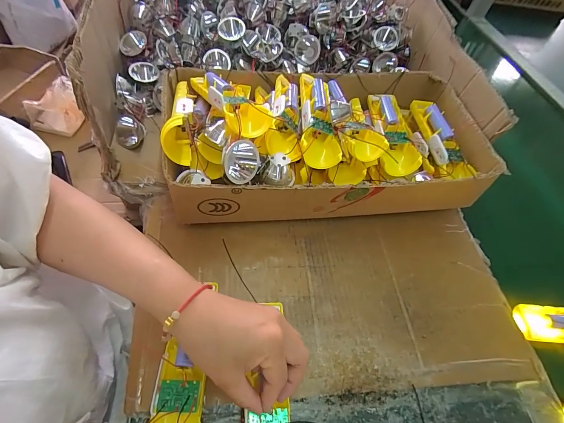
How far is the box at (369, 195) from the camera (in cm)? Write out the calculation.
Opposite edges: (161, 161), (487, 137)
Physical size ≈ 45.2 cm
Size in the image = √((487 − 161)² + (161 − 137)²) = 327 px
Focal length ≈ 300 px
Depth = focal length × physical size / size in the image = 300 × 45.2 / 327 = 41.5 cm
